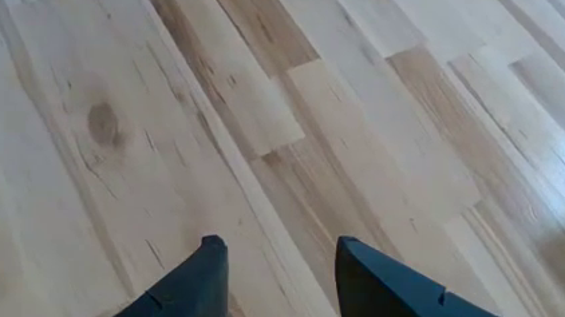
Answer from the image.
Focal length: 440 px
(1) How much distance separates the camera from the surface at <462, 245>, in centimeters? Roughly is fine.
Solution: 27 centimeters.
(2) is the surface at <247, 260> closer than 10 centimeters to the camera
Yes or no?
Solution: No.
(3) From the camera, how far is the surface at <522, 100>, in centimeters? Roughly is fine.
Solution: 33 centimeters.
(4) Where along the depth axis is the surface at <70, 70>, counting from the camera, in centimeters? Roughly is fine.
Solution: 26 centimeters.
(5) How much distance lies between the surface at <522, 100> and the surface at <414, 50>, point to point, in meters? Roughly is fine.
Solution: 0.09 meters.
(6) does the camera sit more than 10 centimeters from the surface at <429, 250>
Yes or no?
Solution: Yes.
